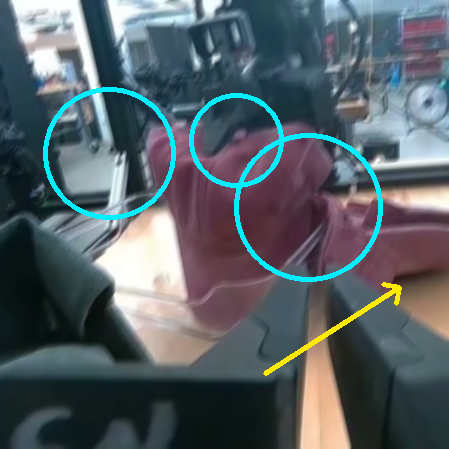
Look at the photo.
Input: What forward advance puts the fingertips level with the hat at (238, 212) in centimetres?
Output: 20.4
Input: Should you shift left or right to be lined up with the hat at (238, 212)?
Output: left
